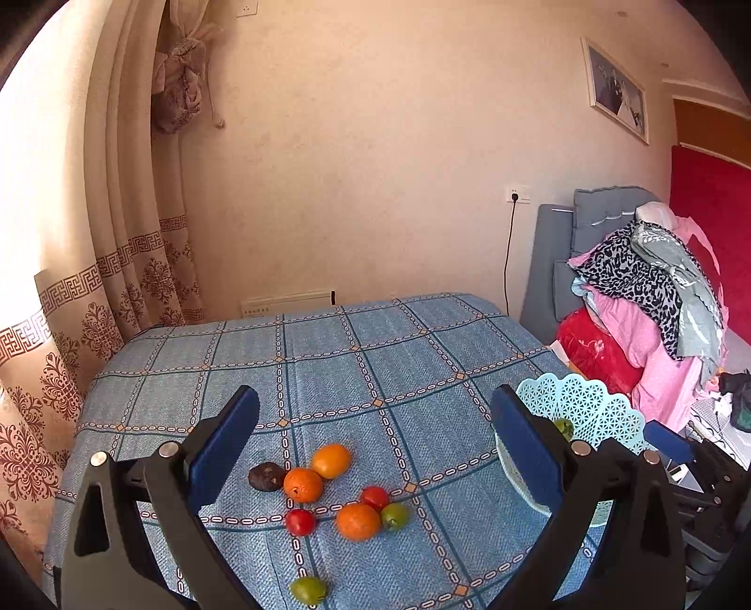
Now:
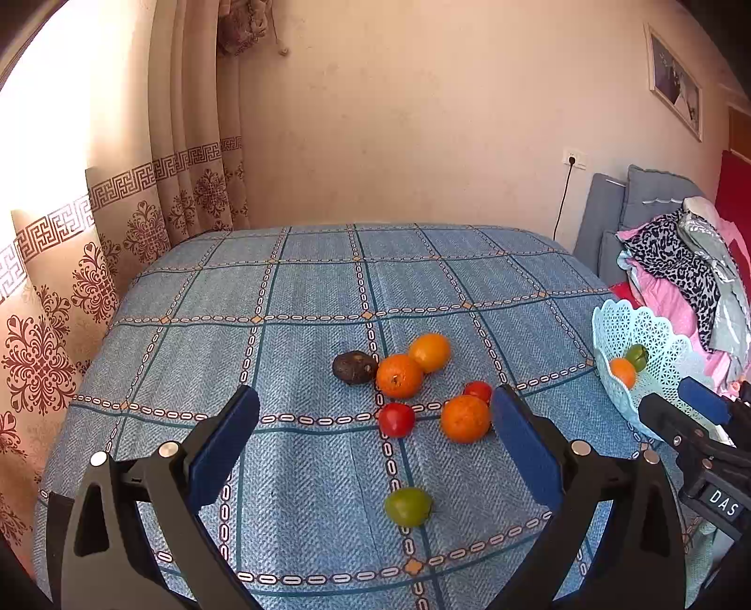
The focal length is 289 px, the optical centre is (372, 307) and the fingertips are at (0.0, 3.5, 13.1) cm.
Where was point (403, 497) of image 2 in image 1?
[303, 584]
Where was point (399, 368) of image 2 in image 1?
[298, 481]
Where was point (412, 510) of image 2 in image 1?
[312, 593]
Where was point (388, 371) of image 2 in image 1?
[290, 483]
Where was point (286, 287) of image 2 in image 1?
[215, 397]
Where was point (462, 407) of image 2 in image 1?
[350, 515]
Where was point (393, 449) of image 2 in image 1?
[300, 544]
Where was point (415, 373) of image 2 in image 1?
[315, 483]
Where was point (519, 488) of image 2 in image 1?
[414, 576]
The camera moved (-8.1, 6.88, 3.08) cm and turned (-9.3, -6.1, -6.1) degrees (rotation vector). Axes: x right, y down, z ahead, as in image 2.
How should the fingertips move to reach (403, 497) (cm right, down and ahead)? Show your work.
Same point in image 1: (303, 584)
Lens distortion: too large to triangulate
Depth: about 15.3 cm
Right of the camera: about 1.9 cm
Down from the camera: about 12.0 cm
Offset = (right, down, depth) - fingertips = (1.9, 12.0, 15.3) - (0.0, 3.5, 13.1) = (1.9, 8.5, 2.2) cm
Is that point where the fingertips would close? no
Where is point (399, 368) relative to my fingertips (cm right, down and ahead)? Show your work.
Same point in image 1: (298, 481)
Lens distortion: too large to triangulate
Depth: about 23.1 cm
Right of the camera = (x - centre x) * depth / focal length = (399 - 372) * 23.1 / 289 = 2.2 cm
Down from the camera = (y - centre y) * depth / focal length = (368 - 307) * 23.1 / 289 = 4.9 cm
Offset = (right, down, depth) - fingertips = (2.2, 4.9, 23.1) - (0.0, 3.5, 13.1) = (2.2, 1.4, 10.0) cm
Is that point where the fingertips would close? no
